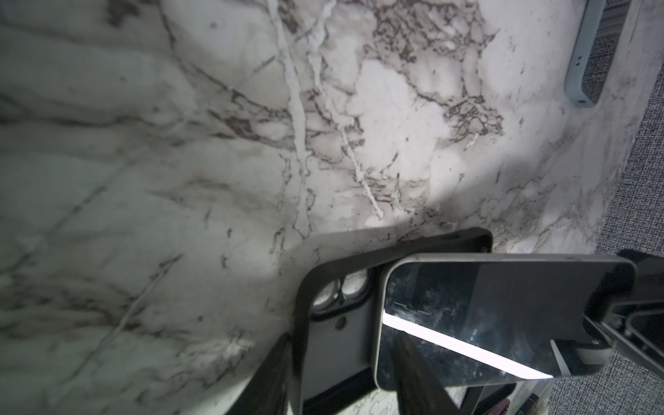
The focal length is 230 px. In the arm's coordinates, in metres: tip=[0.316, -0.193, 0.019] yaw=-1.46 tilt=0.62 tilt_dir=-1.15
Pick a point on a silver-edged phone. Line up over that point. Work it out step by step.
Silver-edged phone: pixel (503, 315)
Going straight down, the gripper lands at: (327, 332)
Gap right in the image ≈ 0.090 m
Gap up in the image ≈ -0.009 m (measured parallel to the ground, though from here the point appears above the landing spot)
Image right, in the arm's axes = (cos(yaw), sin(yaw)) = (cos(-1.46), sin(-1.46)) = (0.111, -0.994)
Image up, in the arm's axes = (-sin(yaw), cos(yaw)) = (0.994, 0.111)
Move = gap right × image right + gap up × image up = 0.090 × (0.111, -0.994) + (-0.009) × (0.994, 0.111) = (0.001, -0.090) m
Goal = tip + move = (0.316, -0.193) + (0.001, -0.090) = (0.317, -0.283) m
Distance to move = √(0.001² + (-0.090)²) = 0.090 m
Lined up before the move (within 0.02 m)? 0.090 ≥ 0.02, so no
